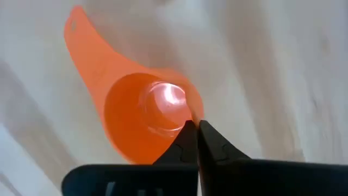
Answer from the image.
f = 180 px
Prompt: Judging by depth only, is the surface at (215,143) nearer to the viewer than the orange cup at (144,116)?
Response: Yes

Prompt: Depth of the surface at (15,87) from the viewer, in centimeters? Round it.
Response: About 15 centimeters

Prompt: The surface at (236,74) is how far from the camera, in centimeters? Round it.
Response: About 17 centimeters

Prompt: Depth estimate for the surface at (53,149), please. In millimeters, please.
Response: About 176 millimeters

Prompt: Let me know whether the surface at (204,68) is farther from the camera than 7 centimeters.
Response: Yes

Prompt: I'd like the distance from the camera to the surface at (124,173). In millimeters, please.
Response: About 33 millimeters

